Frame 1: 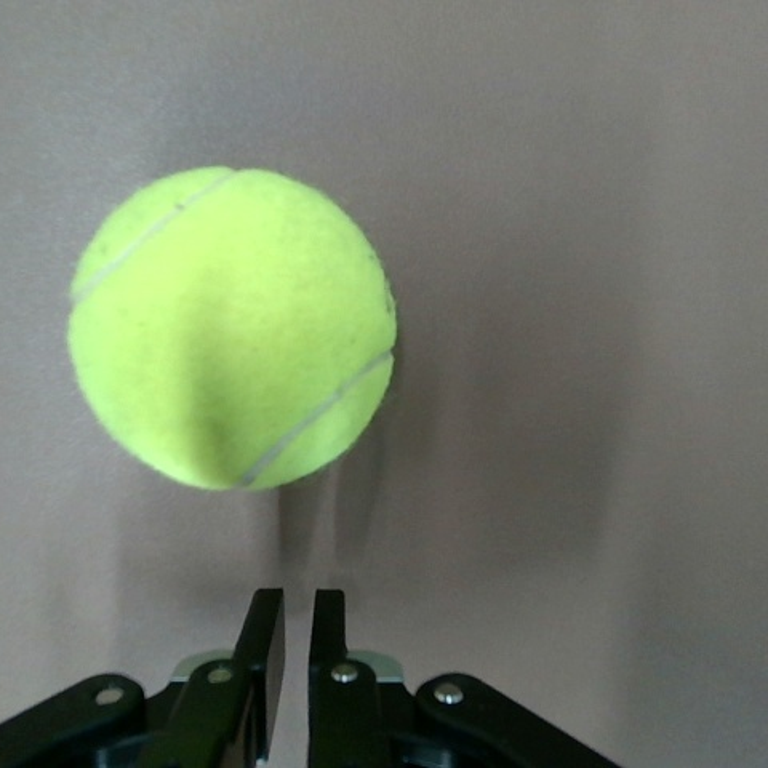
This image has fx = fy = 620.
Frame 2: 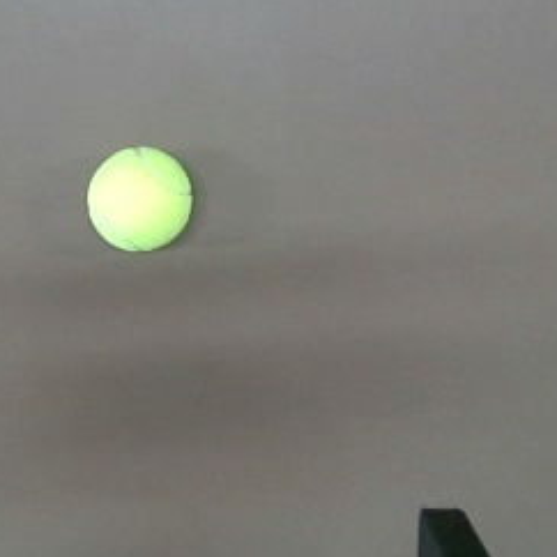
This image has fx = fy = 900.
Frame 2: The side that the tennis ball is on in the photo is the left.
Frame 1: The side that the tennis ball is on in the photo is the left.
